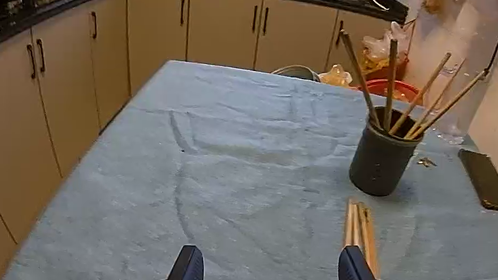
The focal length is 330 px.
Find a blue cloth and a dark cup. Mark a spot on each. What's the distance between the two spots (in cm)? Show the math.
Blue cloth: pixel (231, 162), depth ≈ 45.0 cm
Dark cup: pixel (380, 160), depth ≈ 41.0 cm
Offset across the image ≈ 19.6 cm
Depth offset = 45.0 - 41.0 = 4.0 cm
Total distance = √(offset across the image² + depth offset²) = √(19.6² + 4.0²) = 20.0 cm
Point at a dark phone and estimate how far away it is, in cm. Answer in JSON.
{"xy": [494, 197], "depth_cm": 47.4}
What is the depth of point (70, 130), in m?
1.260
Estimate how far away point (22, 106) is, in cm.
89.6
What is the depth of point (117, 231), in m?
0.327
